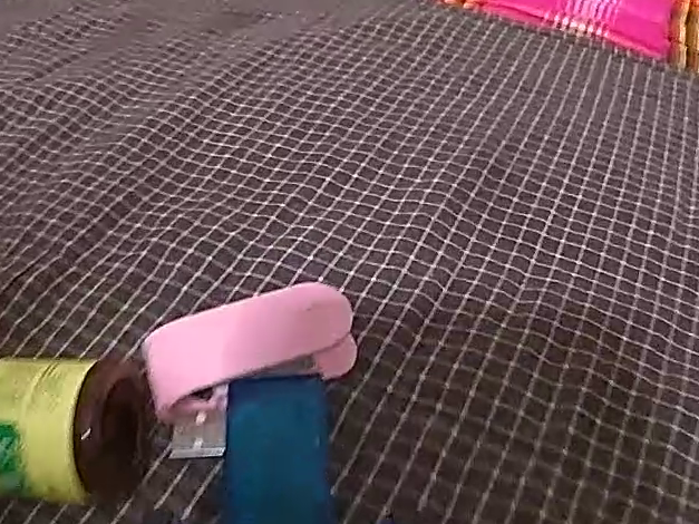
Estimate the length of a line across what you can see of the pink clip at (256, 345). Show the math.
Actual span ≈ 4.2 cm
Opposite edges: (148, 371), (353, 322)
Apparent span = √((353 - 148)² + (371 - 322)²) = 211 px
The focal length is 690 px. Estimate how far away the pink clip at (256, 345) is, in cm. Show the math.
Depth = focal length · actual span / apparent span = 690 · 4.2 / 211 = 13.7 cm
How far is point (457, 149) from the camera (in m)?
0.204
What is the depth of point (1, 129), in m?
0.237
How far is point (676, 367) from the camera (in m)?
0.146
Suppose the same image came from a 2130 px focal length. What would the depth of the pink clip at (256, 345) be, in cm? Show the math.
Depth = focal length · actual span / apparent span = 2130 · 4.2 / 211 = 42.4 cm
